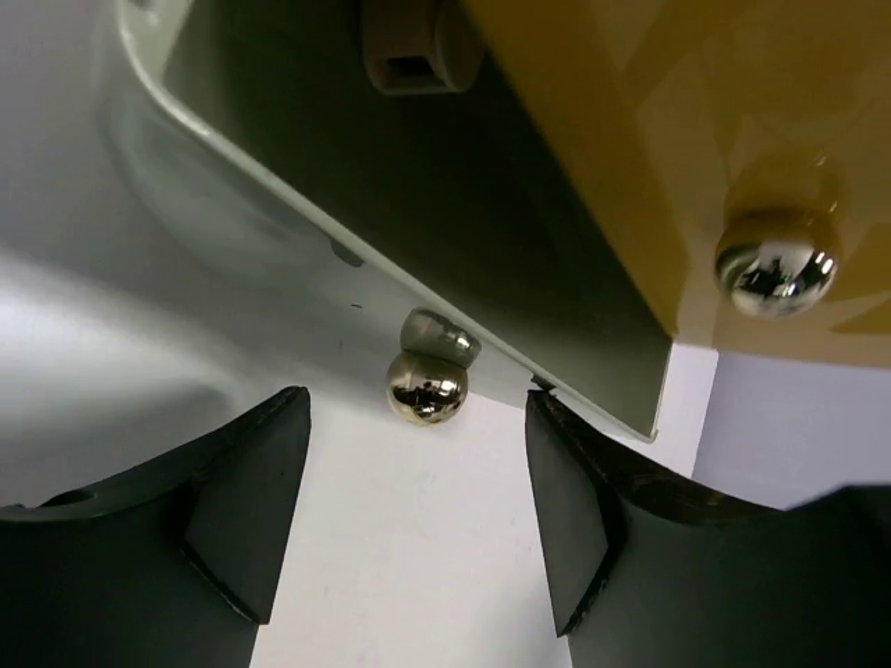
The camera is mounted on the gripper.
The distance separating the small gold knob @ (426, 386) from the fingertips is 0.2 inches.
